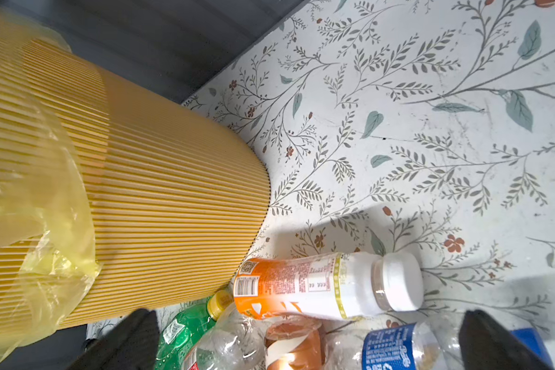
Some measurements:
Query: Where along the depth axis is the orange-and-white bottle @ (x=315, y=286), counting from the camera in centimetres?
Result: 26.4 centimetres.
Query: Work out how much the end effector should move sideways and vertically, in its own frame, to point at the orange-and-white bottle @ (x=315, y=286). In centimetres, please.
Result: Right: 0.7 centimetres; down: 12.9 centimetres.
